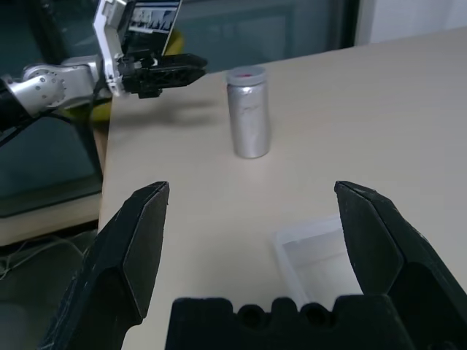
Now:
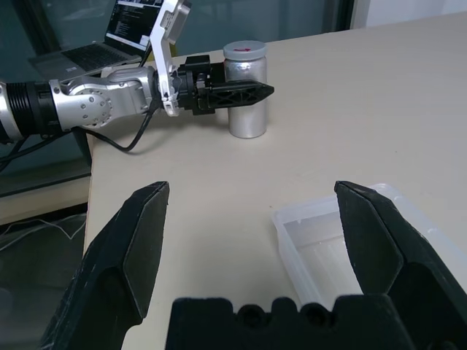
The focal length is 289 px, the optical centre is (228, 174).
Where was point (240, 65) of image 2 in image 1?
[241, 90]
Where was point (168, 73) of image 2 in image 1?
moved
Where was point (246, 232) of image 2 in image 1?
[248, 251]
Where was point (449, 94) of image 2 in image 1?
[450, 111]
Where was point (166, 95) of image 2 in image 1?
moved
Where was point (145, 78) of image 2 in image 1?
moved
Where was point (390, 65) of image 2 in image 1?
[392, 82]
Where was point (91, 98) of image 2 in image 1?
moved
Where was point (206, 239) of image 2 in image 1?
[210, 259]
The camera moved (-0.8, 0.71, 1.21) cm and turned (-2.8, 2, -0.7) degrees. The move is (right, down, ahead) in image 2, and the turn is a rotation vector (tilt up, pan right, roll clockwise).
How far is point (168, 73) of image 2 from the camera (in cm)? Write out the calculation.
Match in image 1: it moved, so can't triangulate
Depth by eye ≈ 31.9 cm
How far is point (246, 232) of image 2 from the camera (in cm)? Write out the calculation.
Match in image 1: (248, 251)
Lens distortion: small
Without the rotation = (248, 251) rotated by (2.8, -2, 0.7) degrees = (237, 236)
Parallax in x = 237 - 246 = -9 px, too small to triangulate
Depth by eye ≈ 26.4 cm
